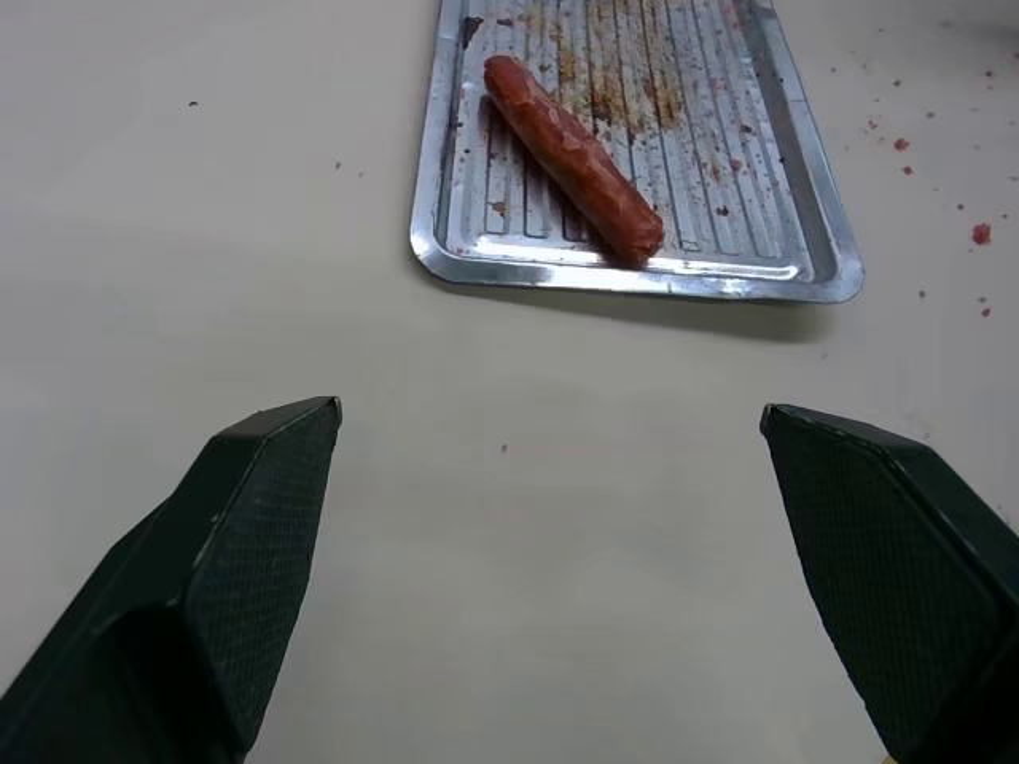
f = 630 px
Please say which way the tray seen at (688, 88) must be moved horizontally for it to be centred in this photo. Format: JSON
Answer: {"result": "left"}
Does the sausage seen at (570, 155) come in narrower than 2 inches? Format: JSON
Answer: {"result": true}
